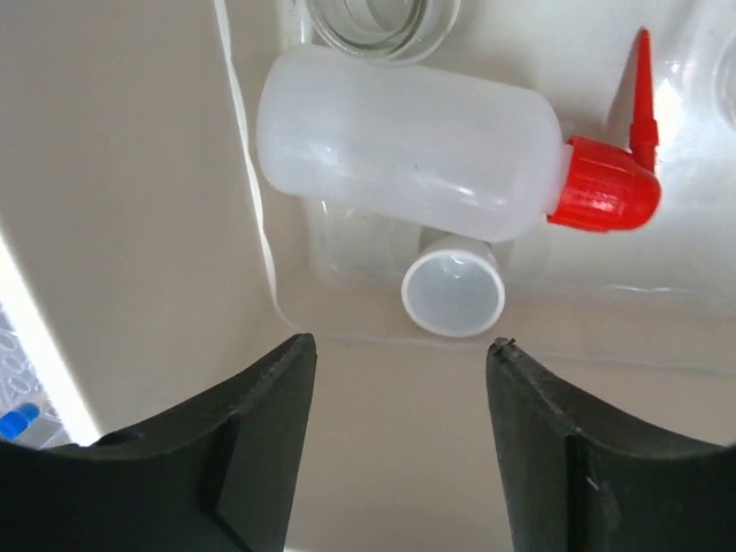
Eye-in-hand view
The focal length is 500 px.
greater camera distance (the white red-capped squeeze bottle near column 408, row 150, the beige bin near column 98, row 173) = white red-capped squeeze bottle
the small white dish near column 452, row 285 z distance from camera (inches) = 8.6
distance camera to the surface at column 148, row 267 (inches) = 6.2
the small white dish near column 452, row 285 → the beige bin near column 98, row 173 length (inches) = 5.5
